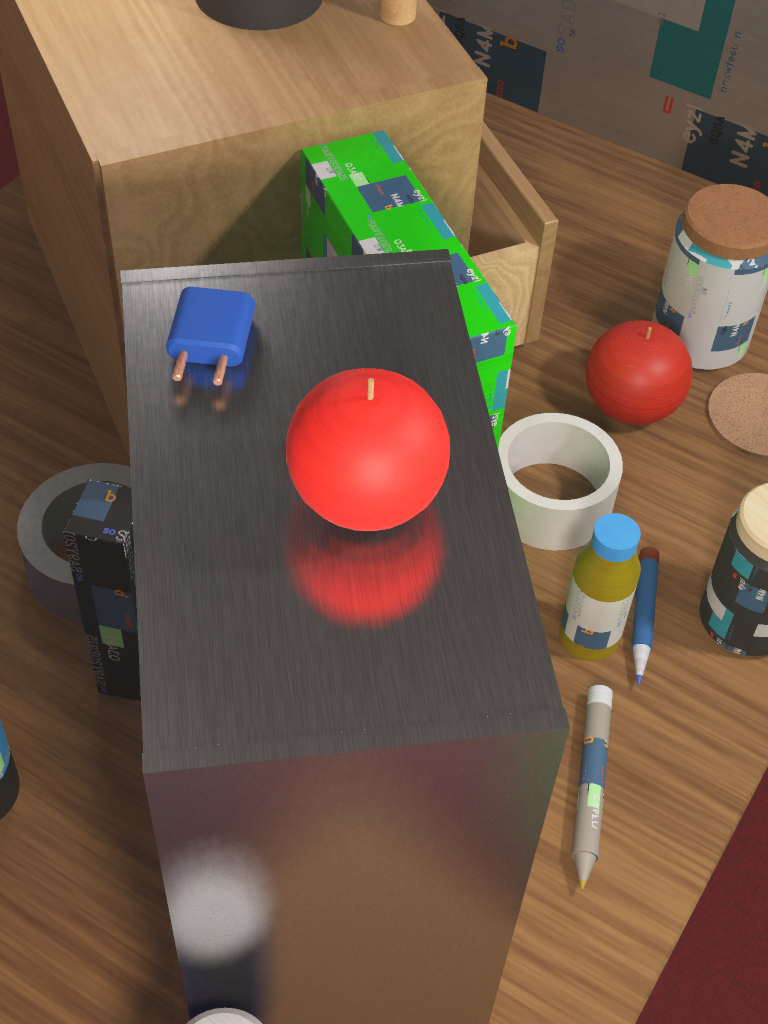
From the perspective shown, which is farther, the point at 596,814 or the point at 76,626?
the point at 76,626

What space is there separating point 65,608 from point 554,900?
387 mm

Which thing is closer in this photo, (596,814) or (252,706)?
(252,706)

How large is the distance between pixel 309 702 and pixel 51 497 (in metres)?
0.504

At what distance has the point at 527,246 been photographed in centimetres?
110.8

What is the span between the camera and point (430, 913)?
27.38 inches

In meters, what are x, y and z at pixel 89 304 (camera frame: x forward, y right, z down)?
(1.068, -0.218, -0.154)

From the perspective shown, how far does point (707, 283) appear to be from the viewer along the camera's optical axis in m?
1.121

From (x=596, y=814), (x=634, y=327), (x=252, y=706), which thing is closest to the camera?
(x=252, y=706)

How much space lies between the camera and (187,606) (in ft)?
1.966

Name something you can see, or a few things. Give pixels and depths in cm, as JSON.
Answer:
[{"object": "bottle", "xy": [601, 589], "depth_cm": 94.8}]

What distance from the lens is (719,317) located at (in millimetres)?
1143

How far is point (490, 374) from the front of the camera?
84.3 centimetres

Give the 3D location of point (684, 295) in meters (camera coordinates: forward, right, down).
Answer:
(1.143, 0.238, -0.172)

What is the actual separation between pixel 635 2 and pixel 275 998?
3.000 ft

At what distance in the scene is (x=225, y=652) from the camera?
1.922 ft

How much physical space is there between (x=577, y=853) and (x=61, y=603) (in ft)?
1.277

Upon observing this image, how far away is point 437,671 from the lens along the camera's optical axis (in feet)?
1.916
